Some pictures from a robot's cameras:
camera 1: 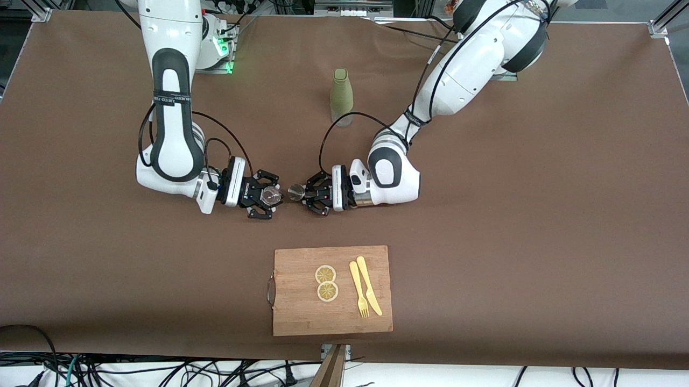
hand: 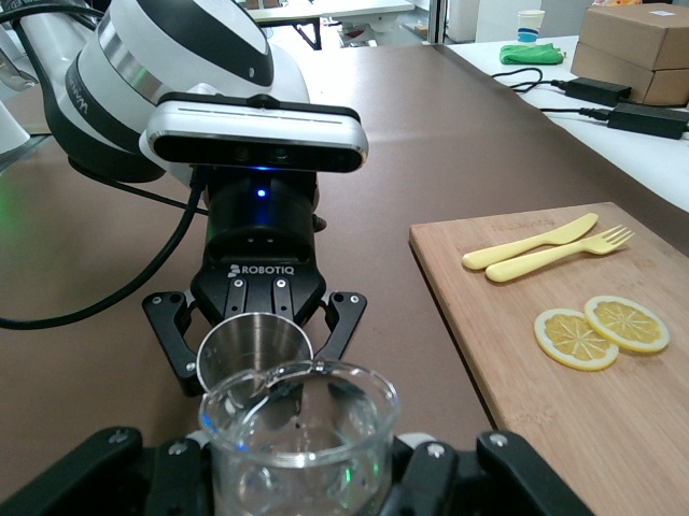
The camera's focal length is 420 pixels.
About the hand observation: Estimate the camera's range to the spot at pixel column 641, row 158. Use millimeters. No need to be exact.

608mm

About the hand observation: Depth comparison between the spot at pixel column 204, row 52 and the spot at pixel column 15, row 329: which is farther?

the spot at pixel column 15, row 329

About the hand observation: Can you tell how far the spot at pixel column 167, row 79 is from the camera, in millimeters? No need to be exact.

283mm

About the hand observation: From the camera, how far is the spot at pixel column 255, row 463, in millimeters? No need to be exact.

104mm

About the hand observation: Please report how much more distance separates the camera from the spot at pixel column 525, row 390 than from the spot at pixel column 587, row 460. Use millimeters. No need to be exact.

39mm

